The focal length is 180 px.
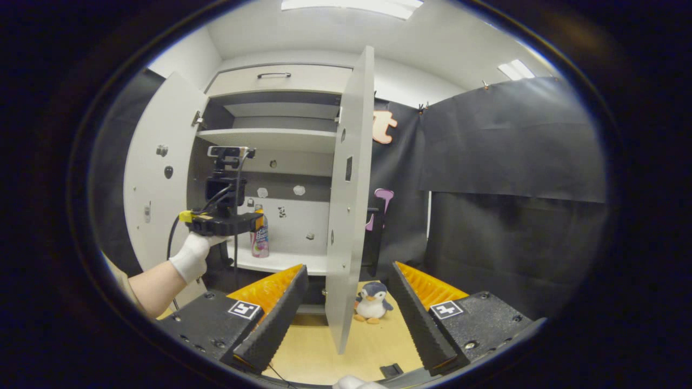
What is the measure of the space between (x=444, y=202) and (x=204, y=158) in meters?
1.203

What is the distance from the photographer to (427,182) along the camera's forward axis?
102.3 cm

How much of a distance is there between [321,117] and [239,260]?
0.706 metres

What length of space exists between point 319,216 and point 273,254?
0.862 ft

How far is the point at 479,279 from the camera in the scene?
615 millimetres

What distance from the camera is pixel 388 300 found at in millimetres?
718

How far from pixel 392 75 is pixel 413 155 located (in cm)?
86.7

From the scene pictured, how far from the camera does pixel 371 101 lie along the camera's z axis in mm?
213

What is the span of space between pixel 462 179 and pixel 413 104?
2.605 ft

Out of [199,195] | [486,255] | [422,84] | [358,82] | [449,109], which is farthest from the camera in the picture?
[422,84]

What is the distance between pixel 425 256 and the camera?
40.71 inches

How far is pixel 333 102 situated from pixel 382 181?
615mm

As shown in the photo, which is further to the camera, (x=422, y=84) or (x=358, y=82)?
(x=422, y=84)

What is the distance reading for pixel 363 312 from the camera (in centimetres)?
56.9

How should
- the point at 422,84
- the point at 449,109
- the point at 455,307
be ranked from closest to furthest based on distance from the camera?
the point at 455,307 < the point at 449,109 < the point at 422,84

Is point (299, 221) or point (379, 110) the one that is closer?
point (299, 221)

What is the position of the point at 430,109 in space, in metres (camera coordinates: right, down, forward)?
(0.619, -0.750, 1.026)

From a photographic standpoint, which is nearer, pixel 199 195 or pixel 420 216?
pixel 199 195

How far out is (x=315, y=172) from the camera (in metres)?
0.702

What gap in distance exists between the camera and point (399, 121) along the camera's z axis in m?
1.054

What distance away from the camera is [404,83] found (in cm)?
109.5

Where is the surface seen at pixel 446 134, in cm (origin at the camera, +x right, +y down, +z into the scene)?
(62.9, -46.2, 89.8)

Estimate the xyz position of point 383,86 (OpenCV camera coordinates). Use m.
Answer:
(0.282, -0.989, 1.055)
